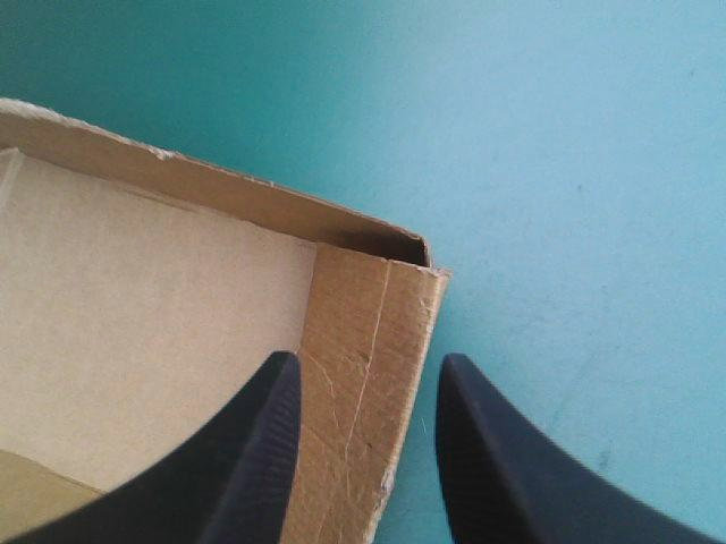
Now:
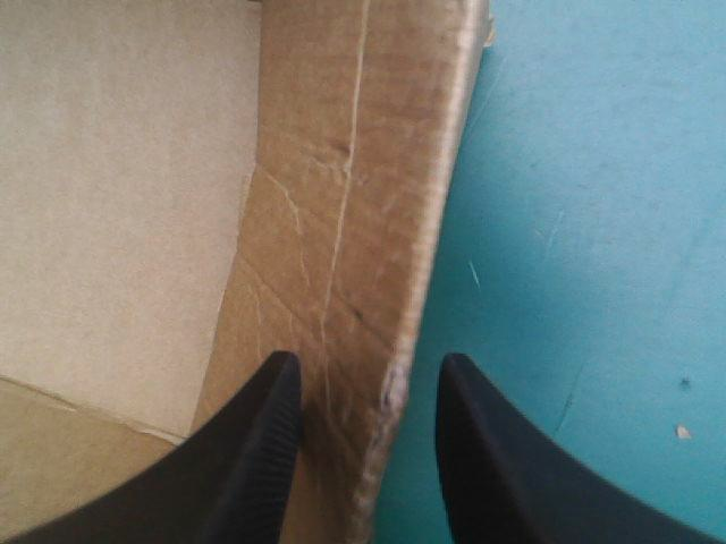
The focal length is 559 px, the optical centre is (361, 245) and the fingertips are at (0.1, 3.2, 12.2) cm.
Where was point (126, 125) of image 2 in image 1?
[200, 304]
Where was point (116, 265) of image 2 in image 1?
[177, 401]
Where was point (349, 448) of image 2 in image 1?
[362, 512]
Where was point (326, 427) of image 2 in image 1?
[346, 504]
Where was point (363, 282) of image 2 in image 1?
[373, 428]
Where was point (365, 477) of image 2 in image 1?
[370, 525]
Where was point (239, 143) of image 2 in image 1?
[278, 324]
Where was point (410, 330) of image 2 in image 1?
[396, 453]
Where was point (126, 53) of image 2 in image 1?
[208, 258]
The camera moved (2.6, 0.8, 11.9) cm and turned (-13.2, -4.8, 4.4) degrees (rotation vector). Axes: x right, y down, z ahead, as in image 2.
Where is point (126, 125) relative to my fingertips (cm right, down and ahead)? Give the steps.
In image 1: (200, 304)
Lens distortion: small
Corrected for the turn = (200, 304) rotated by (13.2, 4.8, -4.4) degrees = (250, 185)
Parallax in x = 250 − 126 = 124 px
Pixels from centre = 250 − 361 = -111 px
Depth = (focal length × move right − pixels from centre × move ahead) / parallax = (559 × 2.6 − (-111) × 11.9) / 124 = (1453.4 − (-1320.9)) / 124 = 2774.3 / 124 = 22.4 cm
Right of the camera = (x − centre x) × depth / focal length = (126 − 361) × 22.4 / 559 = -9.4 cm
Down from the camera = (y − centre y) × depth / focal length = (125 − 245) × 22.4 / 559 = -4.8 cm
Offset = (right, down, depth) − fingertips = (-9.4, -4.8, 22.4) − (0.1, 3.2, 12.2) = (-9.5, -8.0, 10.2) cm
Between the fingers? no
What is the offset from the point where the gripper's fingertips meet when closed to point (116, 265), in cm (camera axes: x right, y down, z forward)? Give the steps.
In image 1: (177, 401)
Lens distortion: small
Corrected for the turn = (177, 401) rotated by (13.2, 4.8, -4.4) degrees = (241, 277)
Parallax in x = 241 − 116 = 125 px
Pixels from centre = 241 − 361 = -120 px
Depth = (focal length × move right − pixels from centre × move ahead) / parallax = (559 × 2.6 − (-120) × 11.9) / 125 = (1453.4 − (-1428)) / 125 = 2881.4 / 125 = 23.1 cm
Right of the camera = (x − centre x) × depth / focal length = (116 − 361) × 23.1 / 559 = -10.1 cm
Down from the camera = (y − centre y) × depth / focal length = (265 − 245) × 23.1 / 559 = 0.8 cm
Offset = (right, down, depth) − fingertips = (-10.1, 0.8, 23.1) − (0.1, 3.2, 12.2) = (-10.2, -2.4, 10.9) cm
Between the fingers? no
